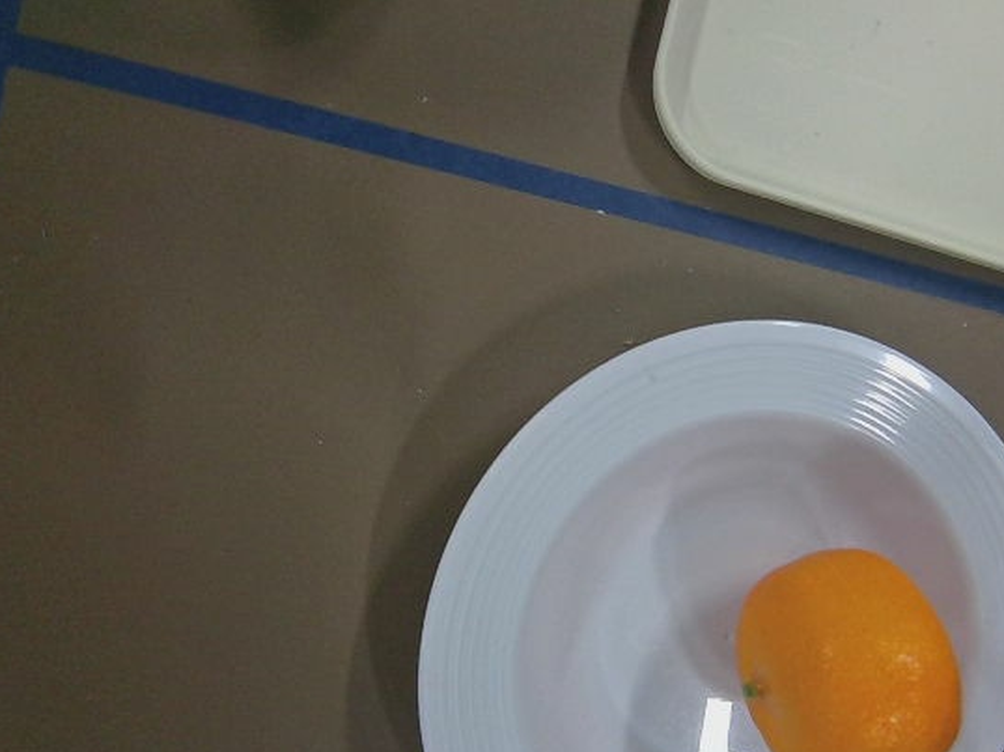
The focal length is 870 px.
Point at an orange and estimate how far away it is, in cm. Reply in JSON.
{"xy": [846, 659], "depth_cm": 26.1}
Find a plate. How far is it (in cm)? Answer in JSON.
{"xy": [721, 452], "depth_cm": 29.0}
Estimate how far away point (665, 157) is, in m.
0.302
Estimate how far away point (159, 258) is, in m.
0.270
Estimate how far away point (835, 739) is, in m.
0.260
